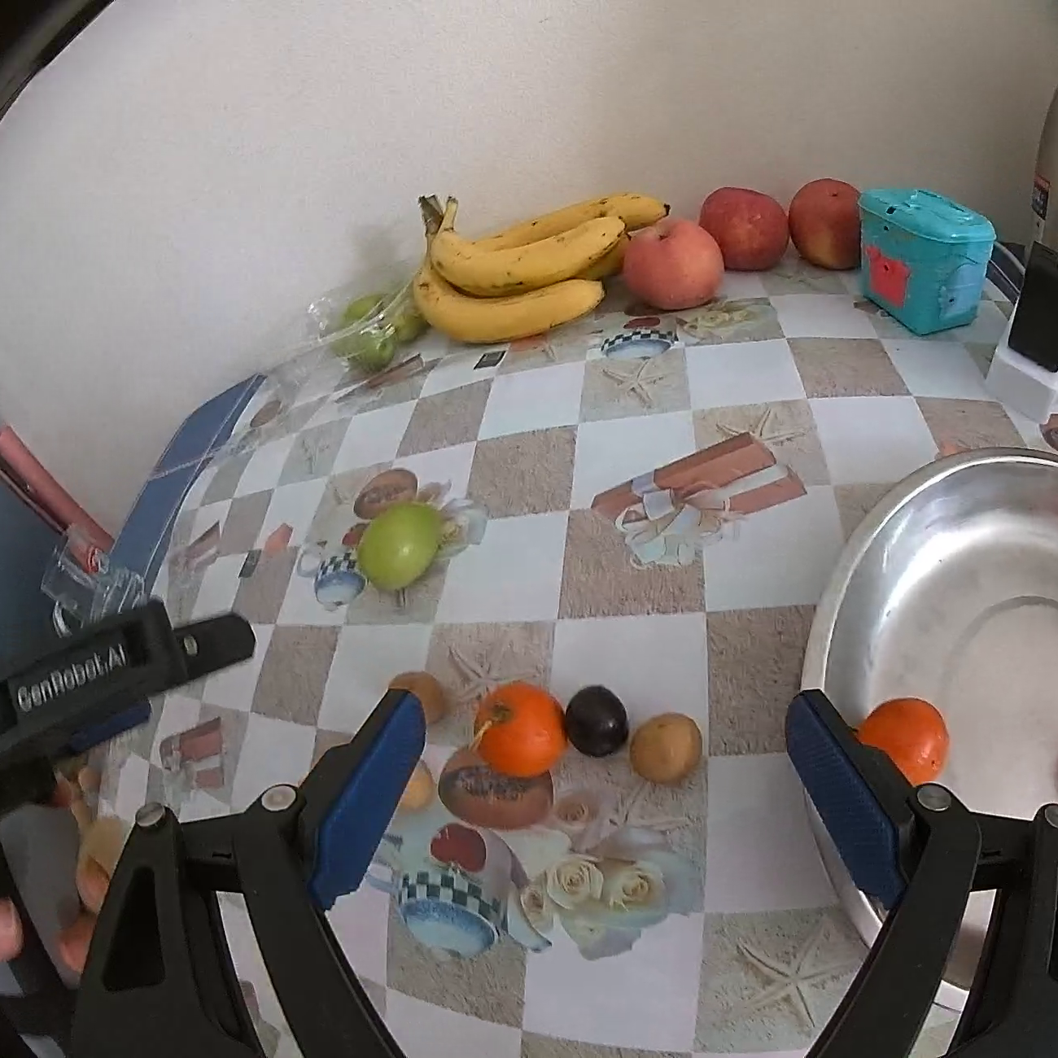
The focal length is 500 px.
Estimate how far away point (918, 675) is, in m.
0.166
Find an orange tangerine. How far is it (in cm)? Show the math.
Location: (520, 728)
Endpoints: (474, 729), (564, 729)
Span in the image = 564 - 474 = 90 px
Physical span ≈ 3.3 cm
Distance = focal length · physical span / span in the image = 500 · 3.3 / 90 = 18.3 cm
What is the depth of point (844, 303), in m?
0.293
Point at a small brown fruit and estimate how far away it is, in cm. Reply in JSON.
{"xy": [665, 745], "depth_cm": 16.1}
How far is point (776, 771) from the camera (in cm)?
16.5
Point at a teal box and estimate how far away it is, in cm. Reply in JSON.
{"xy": [925, 256], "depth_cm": 21.2}
